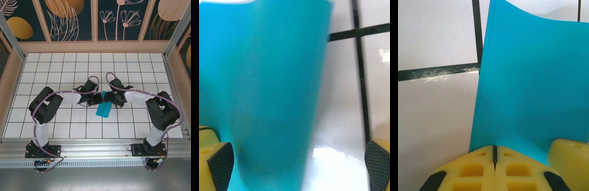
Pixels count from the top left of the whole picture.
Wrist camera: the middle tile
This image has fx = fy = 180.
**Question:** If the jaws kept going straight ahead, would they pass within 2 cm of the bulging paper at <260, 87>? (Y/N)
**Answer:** N.

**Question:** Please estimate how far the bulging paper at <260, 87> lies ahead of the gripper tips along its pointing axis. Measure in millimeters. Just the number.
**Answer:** 9

